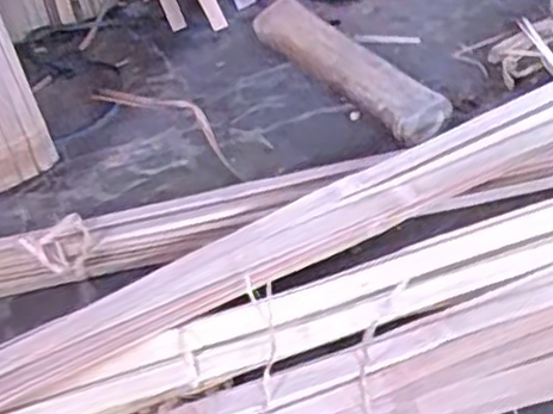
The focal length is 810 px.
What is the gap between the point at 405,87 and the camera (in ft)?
3.065

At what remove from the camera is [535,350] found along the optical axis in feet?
2.277

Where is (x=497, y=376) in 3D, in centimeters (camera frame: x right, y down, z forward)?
(18.7, 14.3, 68.1)

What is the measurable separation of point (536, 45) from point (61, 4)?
107.7cm

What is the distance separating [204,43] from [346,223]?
18.28 inches

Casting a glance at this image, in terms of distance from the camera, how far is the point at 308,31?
104.1 centimetres

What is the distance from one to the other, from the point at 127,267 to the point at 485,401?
364 millimetres

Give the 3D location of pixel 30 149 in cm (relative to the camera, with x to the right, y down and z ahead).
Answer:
(-26.1, -6.3, 90.6)

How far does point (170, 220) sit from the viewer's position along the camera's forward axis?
0.833 meters

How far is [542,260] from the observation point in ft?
2.470

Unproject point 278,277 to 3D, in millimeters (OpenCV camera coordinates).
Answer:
(4, 63, 750)

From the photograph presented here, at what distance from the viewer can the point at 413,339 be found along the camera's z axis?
694mm

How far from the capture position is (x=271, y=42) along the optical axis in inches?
42.07

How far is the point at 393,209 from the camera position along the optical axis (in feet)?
2.607

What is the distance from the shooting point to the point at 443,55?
103.9 centimetres
